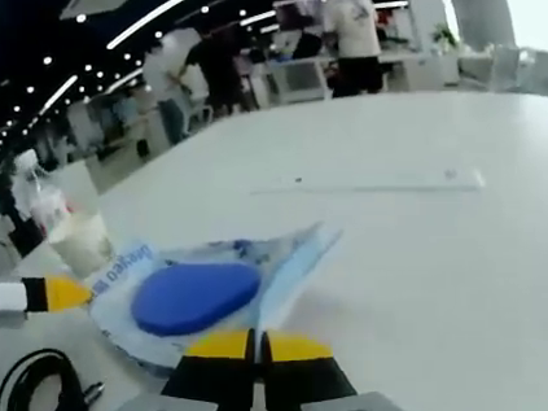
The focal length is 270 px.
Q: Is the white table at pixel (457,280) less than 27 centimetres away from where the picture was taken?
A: yes
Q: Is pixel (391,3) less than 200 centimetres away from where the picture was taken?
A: no
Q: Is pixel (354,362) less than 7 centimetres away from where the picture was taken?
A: no
